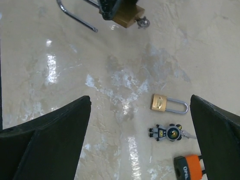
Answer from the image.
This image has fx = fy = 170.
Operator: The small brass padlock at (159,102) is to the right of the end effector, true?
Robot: yes
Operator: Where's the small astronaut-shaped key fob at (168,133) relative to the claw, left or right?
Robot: right
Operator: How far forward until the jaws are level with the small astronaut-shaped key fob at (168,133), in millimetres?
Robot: about 36 millimetres
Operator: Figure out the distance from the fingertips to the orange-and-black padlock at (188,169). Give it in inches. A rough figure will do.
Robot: about 8 inches
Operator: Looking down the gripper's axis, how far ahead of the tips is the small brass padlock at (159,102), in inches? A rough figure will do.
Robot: about 3 inches
